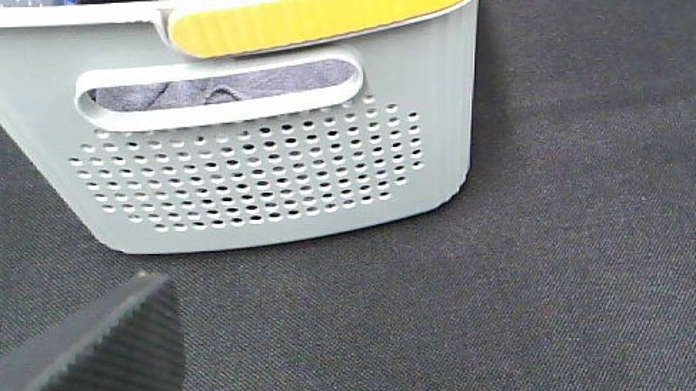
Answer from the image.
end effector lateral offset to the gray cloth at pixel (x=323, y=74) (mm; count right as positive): -67
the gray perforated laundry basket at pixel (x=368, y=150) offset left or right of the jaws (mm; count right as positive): -41
